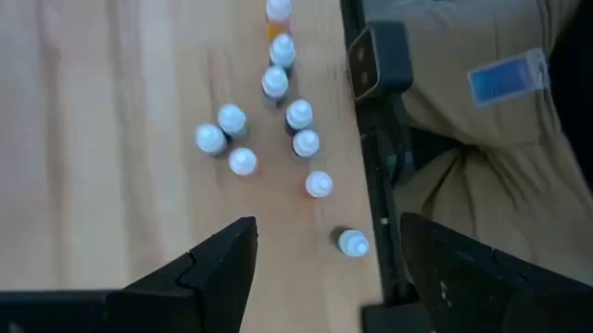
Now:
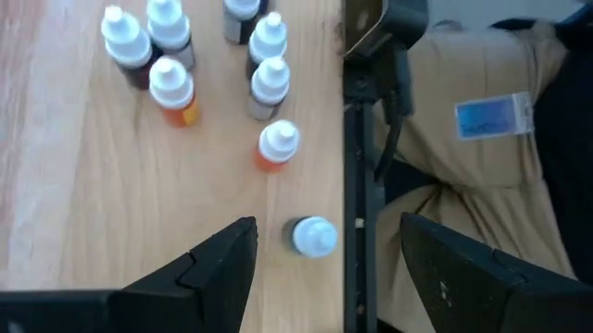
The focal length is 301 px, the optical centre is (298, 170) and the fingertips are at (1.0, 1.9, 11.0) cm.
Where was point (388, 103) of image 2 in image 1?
[393, 134]
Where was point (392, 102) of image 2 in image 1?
[395, 135]
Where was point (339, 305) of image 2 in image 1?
[378, 283]
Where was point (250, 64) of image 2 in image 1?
[289, 128]
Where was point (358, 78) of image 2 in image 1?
[368, 111]
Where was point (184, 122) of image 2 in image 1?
[252, 178]
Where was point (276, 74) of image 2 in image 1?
[310, 144]
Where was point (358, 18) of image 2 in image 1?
[361, 75]
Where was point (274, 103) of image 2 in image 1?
[309, 156]
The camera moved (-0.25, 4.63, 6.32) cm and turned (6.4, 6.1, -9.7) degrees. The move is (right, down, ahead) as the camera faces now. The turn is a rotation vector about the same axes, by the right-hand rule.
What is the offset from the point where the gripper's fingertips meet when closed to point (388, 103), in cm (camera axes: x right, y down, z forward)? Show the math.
Same point in image 1: (393, 134)
Lens distortion: small
Corrected for the turn = (393, 134) rotated by (-6.4, -6.1, 9.7) degrees = (360, 181)
Parallax in y = 181 - 103 = 78 px
Pixels from centre = 181 - 170 = 11 px
Depth = (focal length * move down - pixels from centre * move ahead) / parallax = (301 * 4.63 - 11 * 6.32) / 78 = (1393.63 - 69.52) / 78 = 1324.11 / 78 = 17.0 cm
Right of the camera = (x - centre x) * depth / focal length = (388 - 298) * 17.0 / 301 = 5.1 cm
Down from the camera = (y - centre y) * depth / focal length = (103 - 170) * 17.0 / 301 = -3.8 cm
From the fingertips = (right, down, depth) - fingertips = (5.1, -3.8, 17.0) - (1.0, 1.9, 11.0) = (4.1, -5.7, 6.0) cm
Would the fingertips close on that exact spot? no
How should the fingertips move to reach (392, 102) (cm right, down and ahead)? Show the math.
Same point in image 1: (395, 135)
Lens distortion: small
Corrected for the turn = (395, 135) rotated by (-6.4, -6.1, 9.7) degrees = (362, 183)
Parallax in y = 183 - 102 = 81 px
Pixels from centre = 183 - 170 = 13 px
Depth = (focal length * move down - pixels from centre * move ahead) / parallax = (301 * 4.63 - 13 * 6.32) / 81 = (1393.63 - 82.16) / 81 = 1311.47 / 81 = 16.2 cm
Right of the camera = (x - centre x) * depth / focal length = (392 - 298) * 16.2 / 301 = 5.1 cm
Down from the camera = (y - centre y) * depth / focal length = (102 - 170) * 16.2 / 301 = -3.7 cm
From the fingertips = (right, down, depth) - fingertips = (5.1, -3.7, 16.2) - (1.0, 1.9, 11.0) = (4.1, -5.6, 5.2) cm
Would the fingertips close on that exact spot? no
